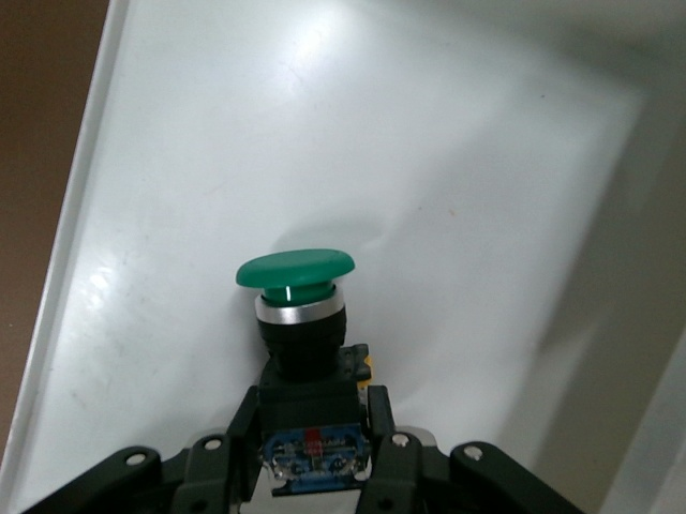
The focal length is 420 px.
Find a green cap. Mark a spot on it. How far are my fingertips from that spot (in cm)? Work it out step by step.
Where the fingertips would meet: pixel (318, 409), depth ≈ 16.4 cm
Green cap: pixel (296, 277), depth ≈ 12.7 cm
Forward = object depth − fingertip depth = 12.7 − 16.4 = -3.7 cm
Right of the fingertips ≈ -0.4 cm
Down from the fingertips ≈ -5.4 cm
Distance = √(forward² + right² + down²) = √((-3.7)² + (-0.4)² + (-5.4)²) = 6.6 cm
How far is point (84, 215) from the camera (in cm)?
15.1
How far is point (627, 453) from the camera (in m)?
0.19
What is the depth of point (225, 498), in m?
0.09
